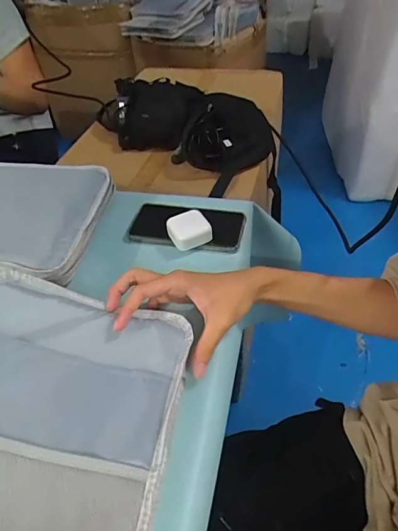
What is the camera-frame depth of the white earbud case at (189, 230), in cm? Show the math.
Edges: (169, 237), (209, 223)
True span across the line of sight ≈ 5.9 cm
Apparent span = √((209 - 169)² + (237 - 223)²) = 42 px
Focal length ≈ 410 px
Distance from the camera = focal length · true span / apparent span = 410 · 5.9 / 42 = 57.6 cm
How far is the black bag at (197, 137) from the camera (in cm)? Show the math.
Edges: (115, 80), (263, 160)
True span across the line of sight ≈ 35.3 cm
Apparent span = √((263 - 115)² + (160 - 80)²) = 168 px
Distance from the camera = focal length · true span / apparent span = 410 · 35.3 / 168 = 86.1 cm
